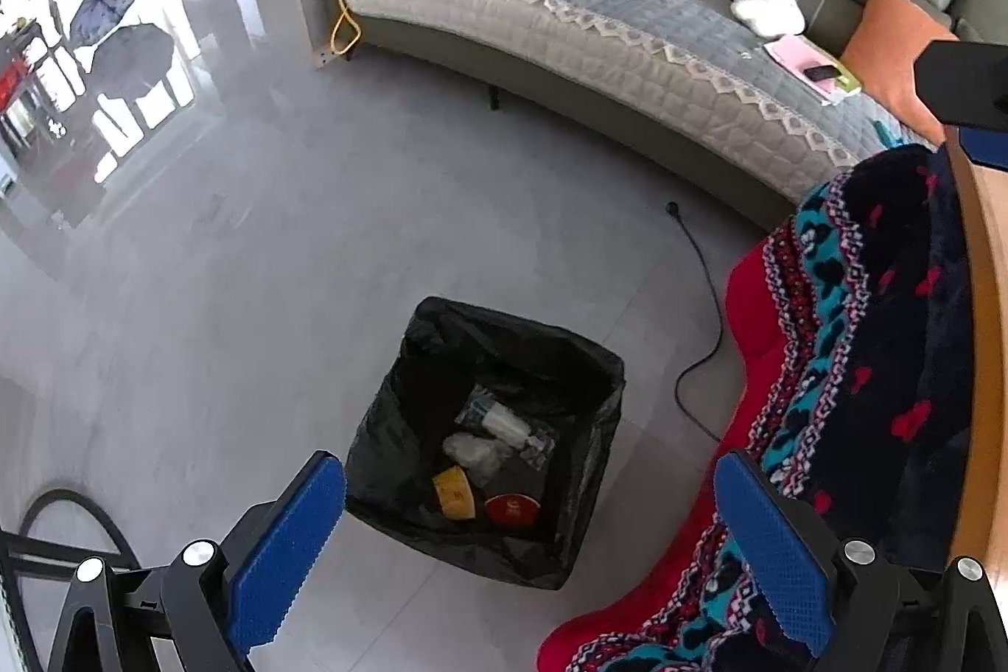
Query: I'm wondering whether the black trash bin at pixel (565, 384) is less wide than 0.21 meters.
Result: nope
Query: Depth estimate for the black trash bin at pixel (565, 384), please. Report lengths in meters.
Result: 0.709
